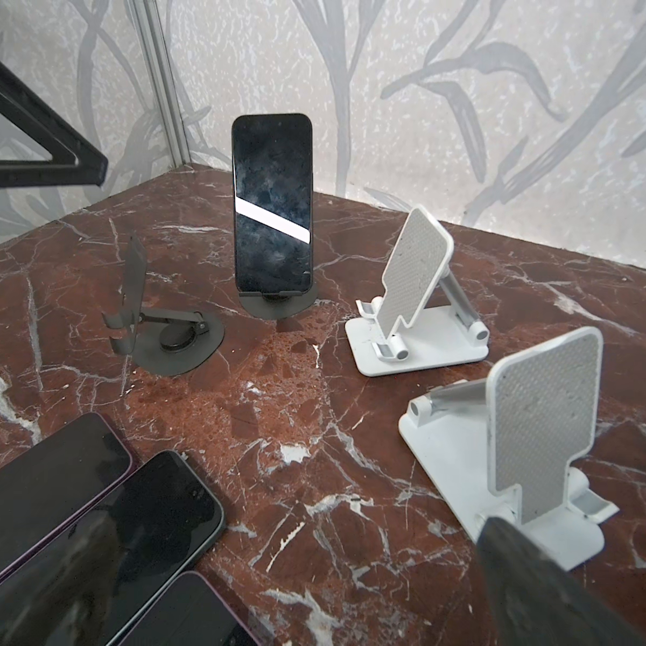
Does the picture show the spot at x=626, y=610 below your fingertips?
Yes.

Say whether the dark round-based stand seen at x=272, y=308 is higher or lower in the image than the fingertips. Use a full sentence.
In the image, the dark round-based stand seen at x=272, y=308 appears higher than the fingertips.

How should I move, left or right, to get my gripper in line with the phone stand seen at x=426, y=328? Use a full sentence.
To line up with the phone stand seen at x=426, y=328, the gripper must shift right.

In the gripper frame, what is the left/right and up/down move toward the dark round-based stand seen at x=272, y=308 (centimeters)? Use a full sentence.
To center the dark round-based stand seen at x=272, y=308 on the tool axis, the gripper moves 2.6 centimeters left and 6.5 centimeters down.

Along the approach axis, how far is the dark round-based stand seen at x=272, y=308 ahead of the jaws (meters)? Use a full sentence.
Projected onto the approach axis, the distance from the fingertips to the dark round-based stand seen at x=272, y=308 comes to 0.279 meters.

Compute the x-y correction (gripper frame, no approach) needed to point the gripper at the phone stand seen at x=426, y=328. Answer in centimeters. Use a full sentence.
Aligning the claw with the phone stand seen at x=426, y=328 in the end effector's frame takes 11.4 centimeters right and 5.8 centimeters down.

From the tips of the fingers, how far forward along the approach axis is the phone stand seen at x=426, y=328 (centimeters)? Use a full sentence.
The along-axis distance from the fingertips to the phone stand seen at x=426, y=328 works out to 22.4 centimeters.

